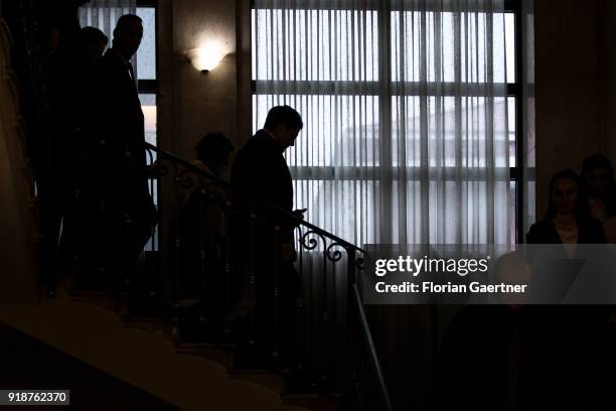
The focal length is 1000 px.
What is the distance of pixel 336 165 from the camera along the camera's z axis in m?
9.88

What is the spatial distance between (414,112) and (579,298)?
4.01 m

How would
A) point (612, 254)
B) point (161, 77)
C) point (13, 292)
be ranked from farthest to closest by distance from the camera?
point (161, 77)
point (612, 254)
point (13, 292)

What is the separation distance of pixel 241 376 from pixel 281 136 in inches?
62.5

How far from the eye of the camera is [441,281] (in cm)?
1013

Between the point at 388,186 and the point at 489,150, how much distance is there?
3.65 ft

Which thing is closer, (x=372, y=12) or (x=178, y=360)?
(x=178, y=360)

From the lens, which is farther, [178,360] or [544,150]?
[544,150]

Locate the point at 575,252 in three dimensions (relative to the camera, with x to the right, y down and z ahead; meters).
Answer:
(1.73, 0.30, 6.48)

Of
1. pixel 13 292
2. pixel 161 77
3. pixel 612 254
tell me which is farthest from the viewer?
pixel 161 77

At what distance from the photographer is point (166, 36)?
32.2 ft

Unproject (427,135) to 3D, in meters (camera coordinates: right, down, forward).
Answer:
(1.19, -0.70, 10.02)

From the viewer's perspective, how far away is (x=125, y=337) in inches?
241

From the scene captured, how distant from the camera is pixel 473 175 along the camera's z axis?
10125 millimetres

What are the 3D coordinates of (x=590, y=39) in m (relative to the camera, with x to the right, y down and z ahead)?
(2.88, -1.69, 10.23)

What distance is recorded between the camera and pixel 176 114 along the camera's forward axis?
9.64 meters

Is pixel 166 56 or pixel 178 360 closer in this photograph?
pixel 178 360

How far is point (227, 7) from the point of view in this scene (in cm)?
972

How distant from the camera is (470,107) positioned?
1011cm

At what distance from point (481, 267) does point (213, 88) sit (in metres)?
3.21

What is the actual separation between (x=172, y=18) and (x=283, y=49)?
1.12 meters

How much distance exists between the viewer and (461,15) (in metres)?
10.1

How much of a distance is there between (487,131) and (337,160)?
1565 millimetres
